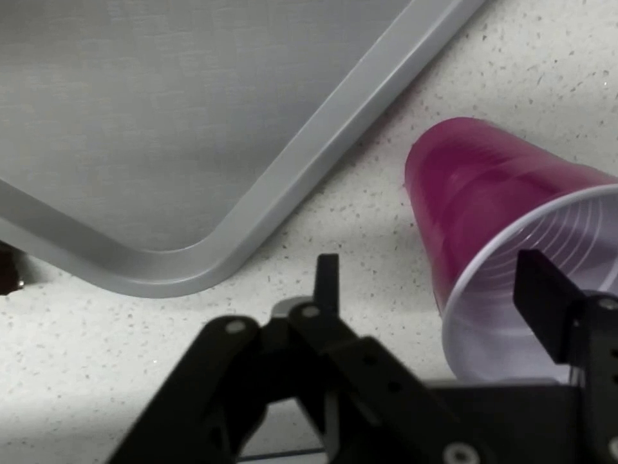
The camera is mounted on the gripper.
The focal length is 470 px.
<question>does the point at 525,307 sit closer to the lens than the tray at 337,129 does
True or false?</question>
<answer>true</answer>
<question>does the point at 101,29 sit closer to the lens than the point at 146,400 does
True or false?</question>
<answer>true</answer>
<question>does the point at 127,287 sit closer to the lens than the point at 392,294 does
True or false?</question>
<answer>true</answer>
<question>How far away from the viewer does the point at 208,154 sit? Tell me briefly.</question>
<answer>Depth: 236 mm.</answer>
